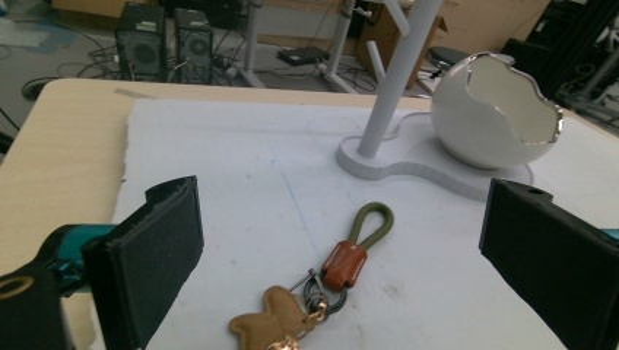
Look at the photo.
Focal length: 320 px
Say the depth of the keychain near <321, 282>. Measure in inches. ~8.2 in.
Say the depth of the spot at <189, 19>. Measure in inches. ~60.1 in.
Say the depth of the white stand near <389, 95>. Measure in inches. ~11.1 in.
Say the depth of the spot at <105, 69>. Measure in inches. ~66.1 in.
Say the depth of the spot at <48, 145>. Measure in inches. ~11.1 in.
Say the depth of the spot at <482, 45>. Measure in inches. ~110.2 in.
